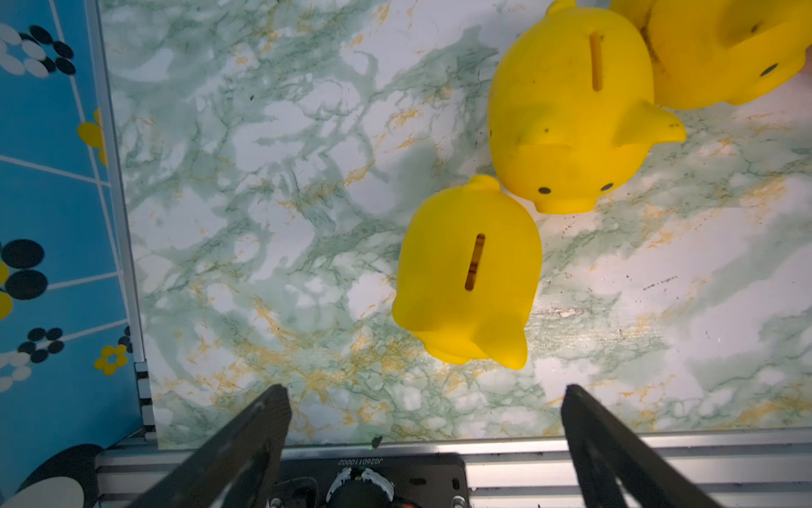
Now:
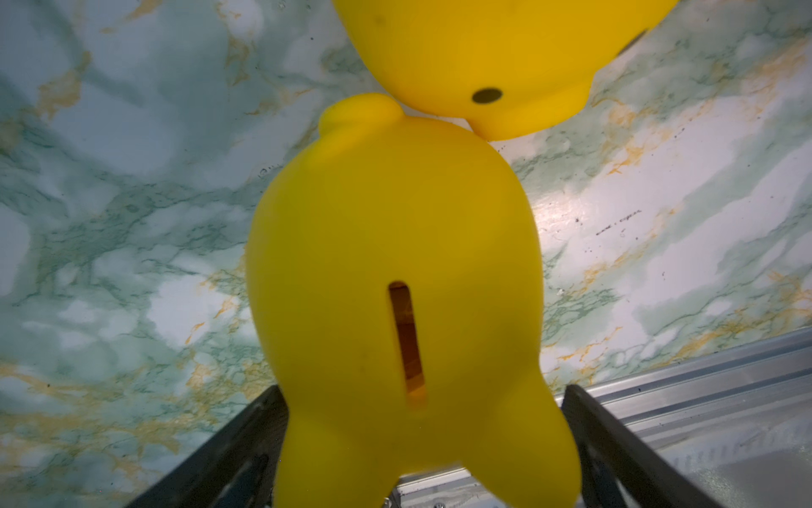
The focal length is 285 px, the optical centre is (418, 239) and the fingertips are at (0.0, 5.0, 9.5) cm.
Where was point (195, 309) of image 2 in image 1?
[373, 294]
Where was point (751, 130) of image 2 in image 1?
[757, 230]
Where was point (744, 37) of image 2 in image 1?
[734, 174]
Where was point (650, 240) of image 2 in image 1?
[689, 301]
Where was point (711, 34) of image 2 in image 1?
[709, 171]
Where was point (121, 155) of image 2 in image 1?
[370, 204]
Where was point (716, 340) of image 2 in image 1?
[779, 413]
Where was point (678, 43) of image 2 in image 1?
[687, 175]
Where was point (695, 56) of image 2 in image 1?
[699, 182]
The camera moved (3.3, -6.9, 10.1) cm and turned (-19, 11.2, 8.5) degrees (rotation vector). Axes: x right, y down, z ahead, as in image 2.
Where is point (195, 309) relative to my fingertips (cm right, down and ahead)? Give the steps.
Match in image 1: (373, 294)
Lens distortion: small
With the camera's turn undone = (373, 294) rotated by (19, -11.2, -8.5) degrees = (316, 210)
Parallax in x = 316 - 195 = 121 px
Pixels from centre = 316 - 418 = -102 px
Depth = (focal length * move right - pixels from centre * move ahead) / parallax = (285 * 3.3 - (-102) * 10.1) / 121 = (940.5 - (-1030.2)) / 121 = 1970.7 / 121 = 16.3 cm
Right of the camera: about -12.9 cm
Down from the camera: about 3.7 cm
Offset = (right, down, depth) - fingertips = (-12.9, 3.7, 16.3) - (0.0, 5.0, 9.5) = (-12.9, -1.3, 6.8) cm
Between the fingers? no
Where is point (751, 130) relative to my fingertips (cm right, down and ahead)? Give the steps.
Match in image 1: (757, 230)
Lens distortion: small
With the camera's turn undone = (757, 230) rotated by (19, -11.2, -8.5) degrees = (658, 99)
Parallax in x = 658 - 751 = -93 px
Pixels from centre = 658 - 418 = 240 px
Depth = (focal length * move right - pixels from centre * move ahead) / parallax = (285 * 3.3 - 240 * 10.1) / (-93) = (940.5 - 2424) / (-93) = -1483.5 / (-93) = 16.0 cm
Right of the camera: about 18.8 cm
Down from the camera: about -5.7 cm
Offset = (right, down, depth) - fingertips = (18.8, -5.7, 16.0) - (0.0, 5.0, 9.5) = (18.8, -10.7, 6.5) cm
Between the fingers? no
